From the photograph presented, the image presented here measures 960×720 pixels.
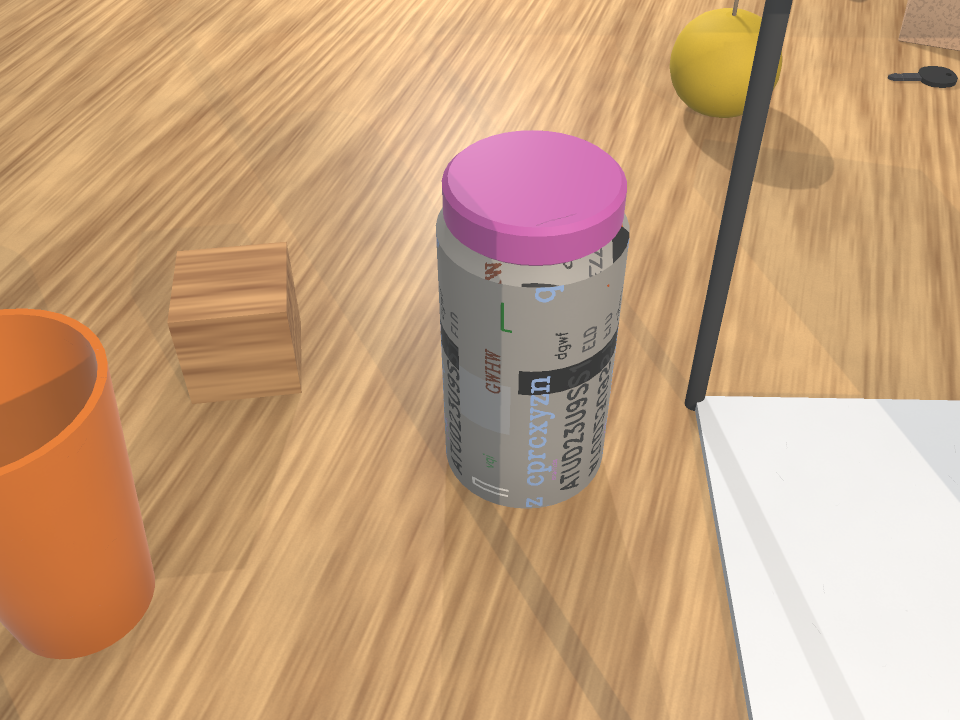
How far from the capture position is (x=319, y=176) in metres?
0.570

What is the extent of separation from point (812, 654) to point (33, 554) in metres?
0.260

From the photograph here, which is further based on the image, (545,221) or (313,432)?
(313,432)

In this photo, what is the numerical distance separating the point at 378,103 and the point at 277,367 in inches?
10.34

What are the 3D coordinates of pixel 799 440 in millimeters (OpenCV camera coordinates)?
(135, 34, 414)

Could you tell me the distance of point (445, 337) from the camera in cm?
35.3

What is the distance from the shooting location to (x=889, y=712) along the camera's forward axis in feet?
1.073

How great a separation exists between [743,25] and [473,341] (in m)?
0.342

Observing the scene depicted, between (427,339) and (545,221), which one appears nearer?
(545,221)

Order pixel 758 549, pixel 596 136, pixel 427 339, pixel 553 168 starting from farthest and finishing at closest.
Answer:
pixel 596 136, pixel 427 339, pixel 758 549, pixel 553 168

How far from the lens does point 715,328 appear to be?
40.0 centimetres

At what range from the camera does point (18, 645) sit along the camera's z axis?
353 mm

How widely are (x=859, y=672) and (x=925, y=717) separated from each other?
0.078 feet

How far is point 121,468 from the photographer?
316 millimetres

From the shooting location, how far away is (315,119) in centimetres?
61.7

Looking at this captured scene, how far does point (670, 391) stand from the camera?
0.443m

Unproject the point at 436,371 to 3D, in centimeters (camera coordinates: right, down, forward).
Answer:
(-2.0, 0.5, 45.3)

